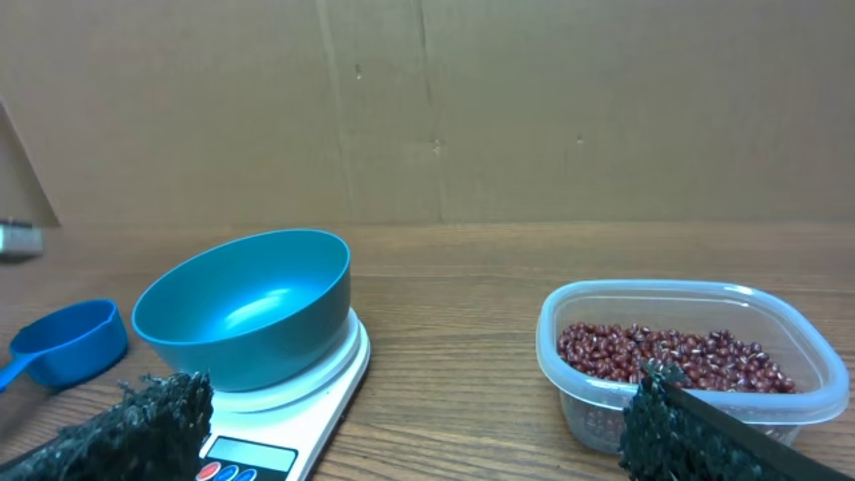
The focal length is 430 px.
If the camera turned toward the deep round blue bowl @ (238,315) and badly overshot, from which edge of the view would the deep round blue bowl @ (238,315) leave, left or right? right
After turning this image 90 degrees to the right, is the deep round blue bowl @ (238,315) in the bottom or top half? top
